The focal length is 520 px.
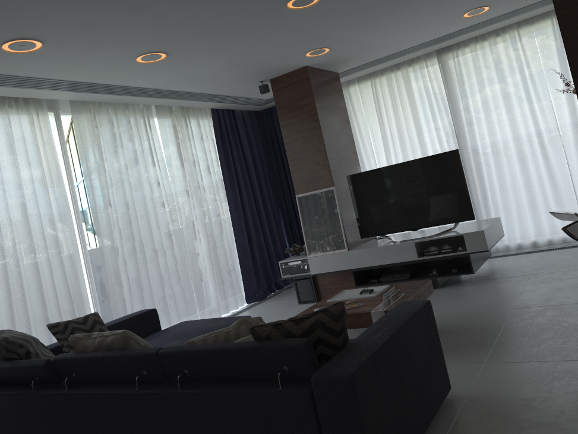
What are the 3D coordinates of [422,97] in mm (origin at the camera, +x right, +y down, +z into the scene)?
(1679, -1502, 6474)

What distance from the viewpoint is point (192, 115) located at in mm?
6462

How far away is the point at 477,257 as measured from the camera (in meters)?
5.14

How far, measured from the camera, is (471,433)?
2345 millimetres

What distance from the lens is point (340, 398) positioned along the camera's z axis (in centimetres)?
194

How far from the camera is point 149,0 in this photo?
3.16m

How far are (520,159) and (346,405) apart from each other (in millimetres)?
4889

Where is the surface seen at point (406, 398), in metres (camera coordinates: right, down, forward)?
(0.49, 0.76, 2.27)

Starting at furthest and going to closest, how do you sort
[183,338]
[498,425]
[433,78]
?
1. [433,78]
2. [183,338]
3. [498,425]

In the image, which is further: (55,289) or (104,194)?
(104,194)

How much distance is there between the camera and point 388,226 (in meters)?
5.53

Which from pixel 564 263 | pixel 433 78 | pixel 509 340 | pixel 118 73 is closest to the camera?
pixel 509 340

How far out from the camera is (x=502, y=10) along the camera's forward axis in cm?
512

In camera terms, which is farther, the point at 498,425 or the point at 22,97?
the point at 22,97

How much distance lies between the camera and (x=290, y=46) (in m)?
4.76

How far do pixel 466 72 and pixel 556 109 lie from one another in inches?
42.8

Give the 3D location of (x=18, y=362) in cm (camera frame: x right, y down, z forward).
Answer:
(-155, 82, 309)

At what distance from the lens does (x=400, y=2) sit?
420 centimetres

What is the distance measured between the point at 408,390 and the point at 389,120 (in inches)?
194

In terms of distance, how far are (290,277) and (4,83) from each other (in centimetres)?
344

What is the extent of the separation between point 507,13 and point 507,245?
264 cm

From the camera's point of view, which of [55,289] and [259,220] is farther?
[259,220]

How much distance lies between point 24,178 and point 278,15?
2635 millimetres
